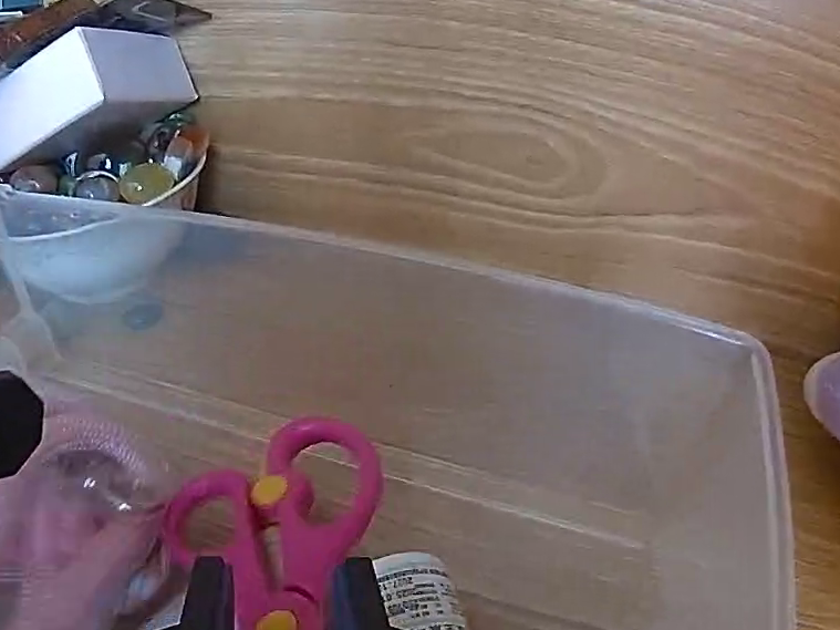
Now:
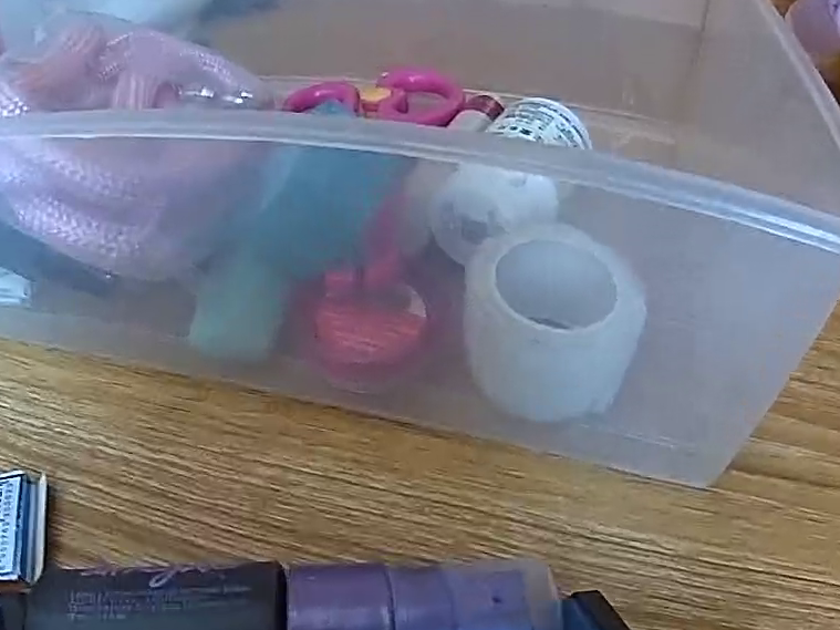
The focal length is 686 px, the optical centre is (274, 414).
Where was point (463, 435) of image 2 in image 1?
out of view
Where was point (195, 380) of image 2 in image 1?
out of view
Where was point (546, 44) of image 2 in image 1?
[520, 426]
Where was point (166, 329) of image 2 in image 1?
out of view
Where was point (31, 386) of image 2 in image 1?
out of view
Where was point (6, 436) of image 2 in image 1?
out of view
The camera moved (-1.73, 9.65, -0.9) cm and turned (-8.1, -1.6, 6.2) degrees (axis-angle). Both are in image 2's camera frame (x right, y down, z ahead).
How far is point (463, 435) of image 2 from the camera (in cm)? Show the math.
Match in image 1: out of view, so can't triangulate
Depth ≈ 14.6 cm
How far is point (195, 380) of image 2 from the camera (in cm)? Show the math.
Match in image 1: out of view, so can't triangulate
Depth ≈ 16.8 cm
